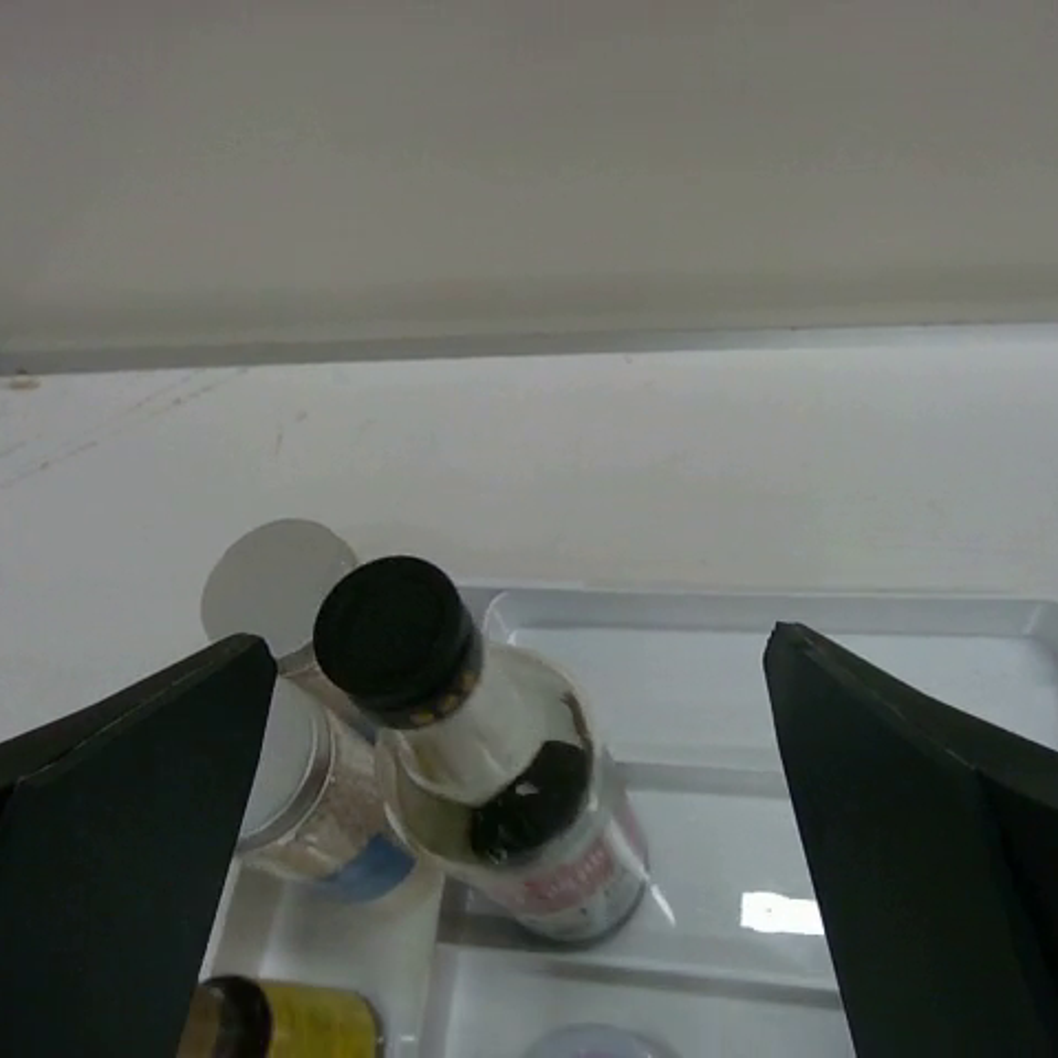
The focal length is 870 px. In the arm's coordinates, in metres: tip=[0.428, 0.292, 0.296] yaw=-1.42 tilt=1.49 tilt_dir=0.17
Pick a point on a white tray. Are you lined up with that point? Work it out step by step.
White tray: pixel (721, 964)
Going straight down, the gripper lands at: (668, 942)
Gap right in the image ≈ 0.021 m
Gap up in the image ≈ -0.009 m
Image right, in the arm's axes = (cos(yaw), sin(yaw)) = (cos(-1.42), sin(-1.42)) = (0.150, -0.989)
Image up, in the arm's axes = (-sin(yaw), cos(yaw)) = (0.989, 0.150)
Move = gap right · image right + gap up · image up = 0.021 · (0.150, -0.989) + (-0.009) · (0.989, 0.150) = (-0.006, -0.022) m
Target = tip + move = (0.428, 0.292) + (-0.006, -0.022) = (0.422, 0.270) m
Length of the move = √((-0.006)² + (-0.022)²) = 0.023 m
Lined up (within 0.02 m)? 0.023 ≥ 0.02, so no
